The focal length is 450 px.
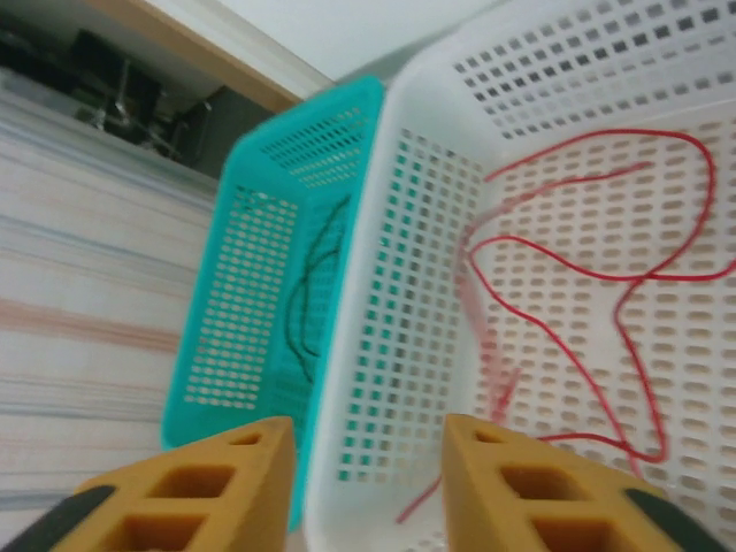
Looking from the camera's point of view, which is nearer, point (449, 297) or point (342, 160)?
point (449, 297)

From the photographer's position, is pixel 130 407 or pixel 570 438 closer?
pixel 570 438

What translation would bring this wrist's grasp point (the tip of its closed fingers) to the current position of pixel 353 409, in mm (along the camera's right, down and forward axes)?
(-8, 57, 207)

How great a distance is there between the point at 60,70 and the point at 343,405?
4249 mm

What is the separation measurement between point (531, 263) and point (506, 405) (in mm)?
101

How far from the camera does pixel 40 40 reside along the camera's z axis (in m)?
3.337

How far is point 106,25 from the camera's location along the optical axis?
316.1 cm

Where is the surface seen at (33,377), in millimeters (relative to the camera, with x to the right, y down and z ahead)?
(-435, 137, 589)

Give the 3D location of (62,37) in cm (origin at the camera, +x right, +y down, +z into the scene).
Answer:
(-221.8, -172.8, 329.2)

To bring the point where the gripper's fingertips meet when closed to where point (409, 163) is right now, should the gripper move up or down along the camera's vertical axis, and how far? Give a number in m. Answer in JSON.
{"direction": "up", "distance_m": 0.114}

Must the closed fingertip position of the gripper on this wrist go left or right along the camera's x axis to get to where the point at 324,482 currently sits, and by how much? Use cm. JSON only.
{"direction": "left", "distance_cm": 2.6}

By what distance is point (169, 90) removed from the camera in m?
3.807

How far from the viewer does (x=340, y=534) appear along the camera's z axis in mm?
271

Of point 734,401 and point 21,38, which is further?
point 21,38

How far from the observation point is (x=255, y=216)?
0.541 meters

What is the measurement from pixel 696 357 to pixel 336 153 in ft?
1.162

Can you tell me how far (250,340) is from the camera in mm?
526

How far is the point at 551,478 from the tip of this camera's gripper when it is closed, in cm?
3.6

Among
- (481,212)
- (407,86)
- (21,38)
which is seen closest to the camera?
(407,86)

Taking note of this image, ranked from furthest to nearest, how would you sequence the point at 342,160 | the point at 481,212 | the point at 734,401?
the point at 342,160
the point at 481,212
the point at 734,401

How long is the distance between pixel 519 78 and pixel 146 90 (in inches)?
160.01

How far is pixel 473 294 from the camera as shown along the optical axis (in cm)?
34.8

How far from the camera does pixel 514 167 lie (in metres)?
0.356

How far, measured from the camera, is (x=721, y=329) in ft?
0.771

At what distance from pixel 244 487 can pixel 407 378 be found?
260 millimetres

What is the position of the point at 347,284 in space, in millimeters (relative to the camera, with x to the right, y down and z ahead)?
(-12, 8, 311)

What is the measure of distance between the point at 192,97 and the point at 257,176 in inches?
150.93
